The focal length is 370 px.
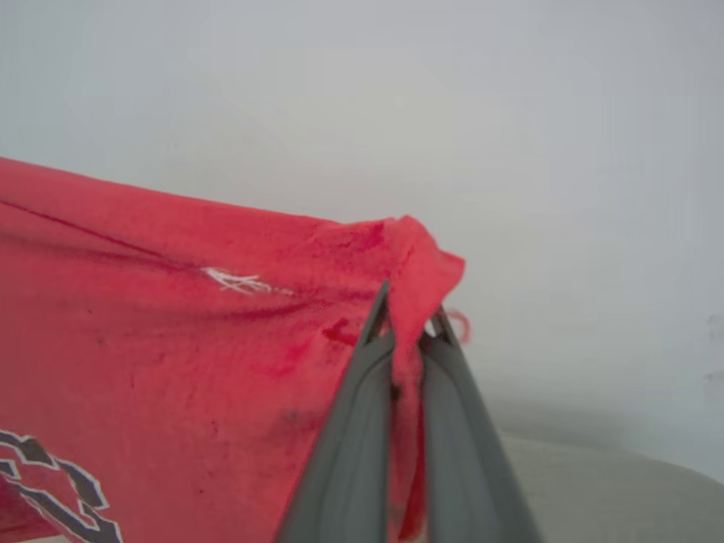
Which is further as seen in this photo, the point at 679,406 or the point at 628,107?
the point at 679,406

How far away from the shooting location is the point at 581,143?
0.358 m

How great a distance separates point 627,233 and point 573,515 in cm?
30.7

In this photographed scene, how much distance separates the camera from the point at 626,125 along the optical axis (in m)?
0.338

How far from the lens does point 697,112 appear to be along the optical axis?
314 mm

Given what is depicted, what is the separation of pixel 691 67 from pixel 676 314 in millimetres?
285

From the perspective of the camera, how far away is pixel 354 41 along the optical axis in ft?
1.225

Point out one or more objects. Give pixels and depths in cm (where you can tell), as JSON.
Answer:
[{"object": "pale wall", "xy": [639, 151], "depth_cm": 34.5}, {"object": "garment", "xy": [148, 332]}]

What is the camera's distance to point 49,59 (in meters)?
0.478

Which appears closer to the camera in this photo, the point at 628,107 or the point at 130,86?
the point at 628,107

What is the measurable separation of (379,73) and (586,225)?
285 mm

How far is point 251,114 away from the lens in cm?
44.1

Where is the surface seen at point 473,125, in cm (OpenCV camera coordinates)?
(11.8, -15.6, 38.0)

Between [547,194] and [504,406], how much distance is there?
34.7 cm

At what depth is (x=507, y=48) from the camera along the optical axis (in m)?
0.337

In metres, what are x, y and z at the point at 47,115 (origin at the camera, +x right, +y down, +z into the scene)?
(-0.421, -0.210, 0.519)

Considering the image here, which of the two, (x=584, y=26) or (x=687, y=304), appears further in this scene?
(x=687, y=304)

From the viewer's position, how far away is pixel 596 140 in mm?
353
